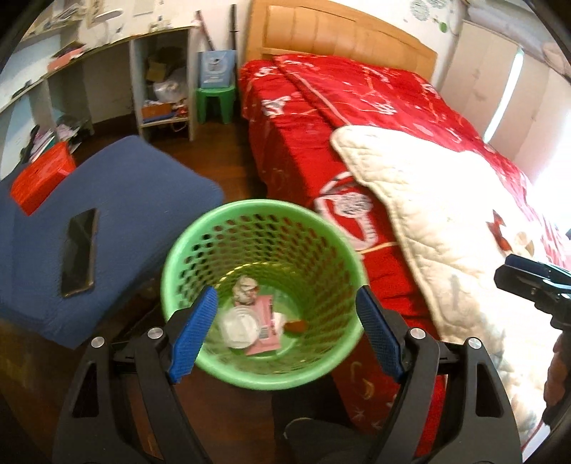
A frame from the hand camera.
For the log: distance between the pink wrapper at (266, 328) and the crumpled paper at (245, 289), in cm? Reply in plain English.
The pink wrapper at (266, 328) and the crumpled paper at (245, 289) are 9.2 cm apart.
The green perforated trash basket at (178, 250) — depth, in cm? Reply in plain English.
In this image, the depth of the green perforated trash basket at (178, 250) is roughly 26.6 cm.
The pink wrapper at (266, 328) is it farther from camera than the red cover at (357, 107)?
No.
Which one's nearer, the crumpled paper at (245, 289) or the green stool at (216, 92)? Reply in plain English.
Between the crumpled paper at (245, 289) and the green stool at (216, 92), the one closer to the camera is the crumpled paper.
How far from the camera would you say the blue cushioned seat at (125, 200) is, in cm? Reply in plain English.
As far as I can tell, the blue cushioned seat at (125, 200) is 31.7 cm from the camera.
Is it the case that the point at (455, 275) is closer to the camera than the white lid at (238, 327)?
Yes.
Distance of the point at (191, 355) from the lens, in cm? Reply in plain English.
The point at (191, 355) is at a depth of 7.2 cm.
